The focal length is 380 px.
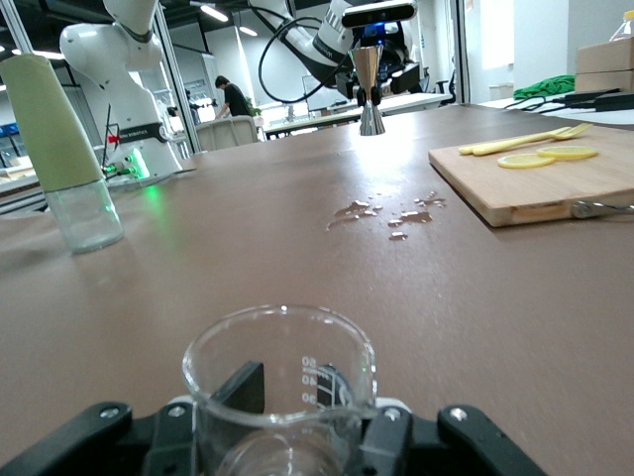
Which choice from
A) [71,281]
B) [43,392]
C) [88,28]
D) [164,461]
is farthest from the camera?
[88,28]

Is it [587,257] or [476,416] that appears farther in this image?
[587,257]

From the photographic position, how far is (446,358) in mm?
183

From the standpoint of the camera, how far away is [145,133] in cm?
102.0

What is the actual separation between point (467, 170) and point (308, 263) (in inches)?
9.52

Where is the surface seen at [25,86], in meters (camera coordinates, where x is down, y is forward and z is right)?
(-0.176, 0.438, -0.339)

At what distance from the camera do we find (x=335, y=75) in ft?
2.615

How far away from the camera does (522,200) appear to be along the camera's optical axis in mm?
316

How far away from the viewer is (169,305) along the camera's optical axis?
0.296 m

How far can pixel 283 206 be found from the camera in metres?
0.522

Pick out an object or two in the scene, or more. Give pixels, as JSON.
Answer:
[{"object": "beaker", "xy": [279, 381]}]

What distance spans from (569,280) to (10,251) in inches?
27.64

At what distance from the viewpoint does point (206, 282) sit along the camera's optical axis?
1.075 feet

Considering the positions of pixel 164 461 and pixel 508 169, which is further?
pixel 508 169

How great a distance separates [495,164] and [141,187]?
86.0cm

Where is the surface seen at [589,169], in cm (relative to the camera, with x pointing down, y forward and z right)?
(-6.8, 36.5, 26.0)

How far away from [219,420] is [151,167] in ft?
3.451

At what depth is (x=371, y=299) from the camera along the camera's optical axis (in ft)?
0.812
